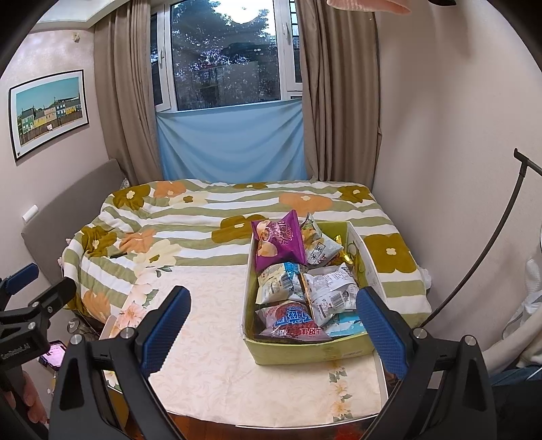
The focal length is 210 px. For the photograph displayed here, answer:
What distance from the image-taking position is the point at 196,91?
1.292 m

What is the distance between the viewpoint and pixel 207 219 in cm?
110.4

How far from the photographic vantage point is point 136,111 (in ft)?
3.679

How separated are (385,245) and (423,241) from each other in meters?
0.265

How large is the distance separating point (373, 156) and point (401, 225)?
565mm

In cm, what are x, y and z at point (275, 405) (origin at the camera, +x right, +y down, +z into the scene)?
(0.8, 31.5, 27.6)

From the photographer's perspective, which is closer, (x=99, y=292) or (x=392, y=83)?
(x=99, y=292)

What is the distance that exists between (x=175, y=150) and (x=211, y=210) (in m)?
0.828

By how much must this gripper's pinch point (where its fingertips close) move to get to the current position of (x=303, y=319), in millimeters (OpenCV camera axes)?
(49, 99, 168)

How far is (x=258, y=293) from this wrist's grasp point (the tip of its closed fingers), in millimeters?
283

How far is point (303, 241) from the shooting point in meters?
0.467

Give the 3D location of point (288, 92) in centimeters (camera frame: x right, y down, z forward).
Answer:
(13.0, -103.8, 130.2)

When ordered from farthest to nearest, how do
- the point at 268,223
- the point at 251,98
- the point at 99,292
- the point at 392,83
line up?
the point at 251,98 > the point at 392,83 > the point at 99,292 > the point at 268,223

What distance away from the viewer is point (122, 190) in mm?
1205

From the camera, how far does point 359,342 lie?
0.280m

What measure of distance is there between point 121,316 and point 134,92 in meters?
1.522

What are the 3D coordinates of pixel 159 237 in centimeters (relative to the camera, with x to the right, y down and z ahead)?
(-61.4, 3.2, 102.5)

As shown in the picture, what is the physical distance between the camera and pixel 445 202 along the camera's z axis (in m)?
0.675

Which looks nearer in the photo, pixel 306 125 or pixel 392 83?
pixel 392 83

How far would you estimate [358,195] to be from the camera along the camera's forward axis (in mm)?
1211

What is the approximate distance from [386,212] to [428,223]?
18.48 inches

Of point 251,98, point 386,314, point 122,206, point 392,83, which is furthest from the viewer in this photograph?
point 251,98

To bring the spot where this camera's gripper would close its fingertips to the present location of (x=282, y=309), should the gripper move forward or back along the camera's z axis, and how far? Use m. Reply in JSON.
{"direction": "forward", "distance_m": 0.191}

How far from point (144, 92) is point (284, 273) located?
163.6 cm

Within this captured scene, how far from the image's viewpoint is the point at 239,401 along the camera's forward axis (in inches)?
11.24

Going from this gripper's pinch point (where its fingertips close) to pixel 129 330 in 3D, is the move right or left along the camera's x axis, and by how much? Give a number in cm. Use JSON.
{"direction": "left", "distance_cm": 6.3}
